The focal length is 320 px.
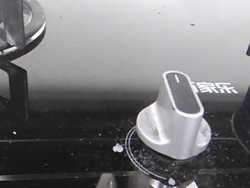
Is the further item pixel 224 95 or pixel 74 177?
pixel 224 95

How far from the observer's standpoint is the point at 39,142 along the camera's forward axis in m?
0.188

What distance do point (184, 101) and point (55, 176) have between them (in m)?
0.078

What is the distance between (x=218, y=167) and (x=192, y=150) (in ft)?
0.086

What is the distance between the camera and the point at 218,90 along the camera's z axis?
0.262 meters

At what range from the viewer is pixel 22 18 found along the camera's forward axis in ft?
0.811

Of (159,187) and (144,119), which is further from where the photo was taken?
(144,119)

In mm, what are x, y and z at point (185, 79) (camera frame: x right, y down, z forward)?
(35, -8, 187)

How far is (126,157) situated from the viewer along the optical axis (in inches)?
7.26

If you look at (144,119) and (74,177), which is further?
(144,119)

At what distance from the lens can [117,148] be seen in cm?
19.0

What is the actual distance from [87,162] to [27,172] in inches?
1.25

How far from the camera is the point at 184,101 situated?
0.168 meters

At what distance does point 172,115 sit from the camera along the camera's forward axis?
166 mm

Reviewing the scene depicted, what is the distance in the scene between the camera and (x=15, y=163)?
0.172m

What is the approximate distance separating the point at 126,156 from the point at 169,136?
30 mm

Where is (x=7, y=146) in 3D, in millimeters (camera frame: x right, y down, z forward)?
(-66, 29, 183)
